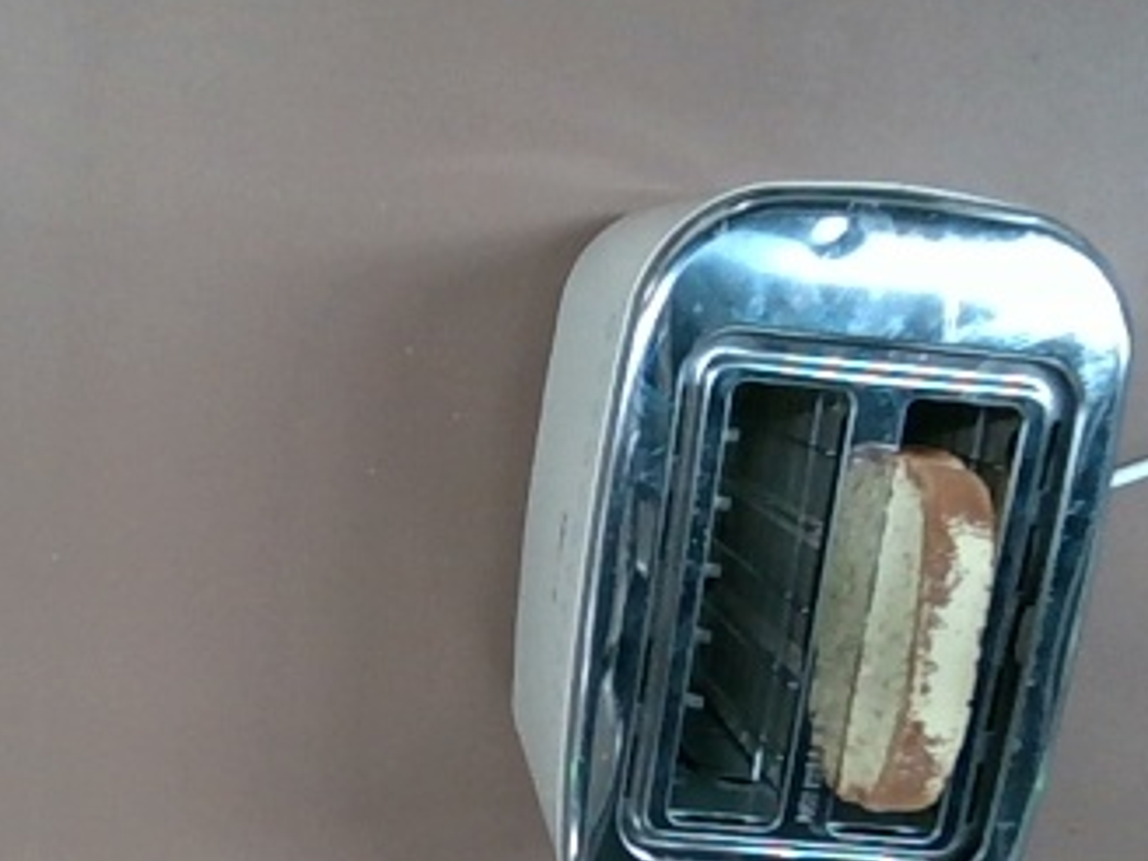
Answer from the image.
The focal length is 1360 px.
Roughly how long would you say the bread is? 105mm.
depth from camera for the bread 377mm.
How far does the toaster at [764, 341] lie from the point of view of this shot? 390mm.
